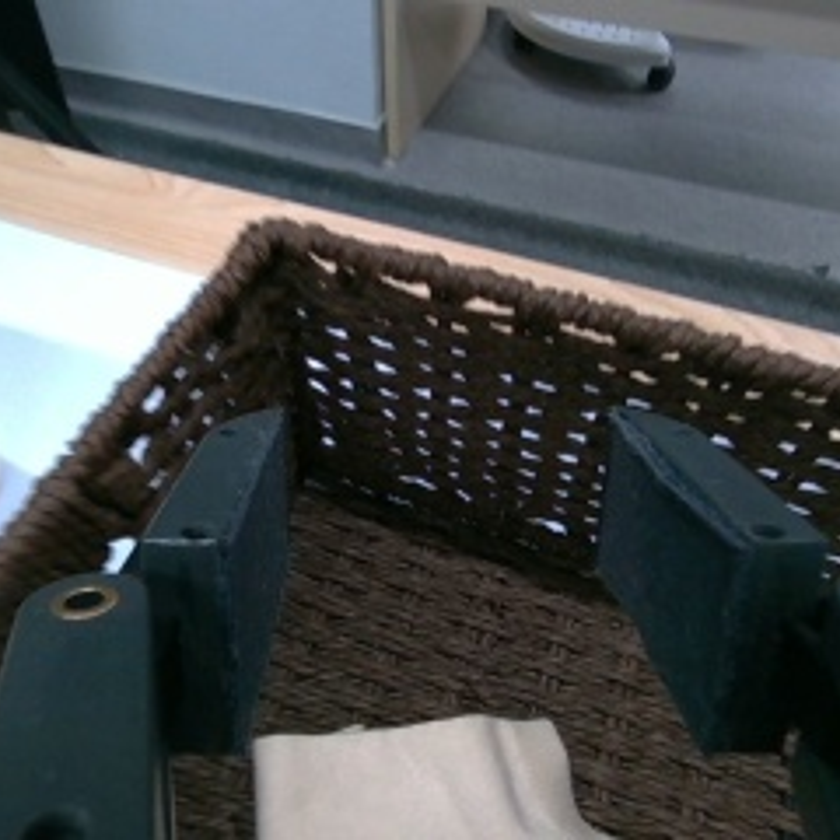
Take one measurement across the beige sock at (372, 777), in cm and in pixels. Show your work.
Actual size ≈ 8.9 cm
Edges: (253, 777), (568, 777)
Size in pixels = 568 - 253 = 315 px
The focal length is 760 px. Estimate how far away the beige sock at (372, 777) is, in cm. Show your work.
Depth = focal length · actual size / size in pixels = 760 · 8.9 / 315 = 21.5 cm
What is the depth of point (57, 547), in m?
0.161
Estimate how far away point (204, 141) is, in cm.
156.4
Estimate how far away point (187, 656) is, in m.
0.073
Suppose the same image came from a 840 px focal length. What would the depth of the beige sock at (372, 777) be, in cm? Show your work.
Depth = focal length · actual size / size in pixels = 840 · 8.9 / 315 = 23.7 cm
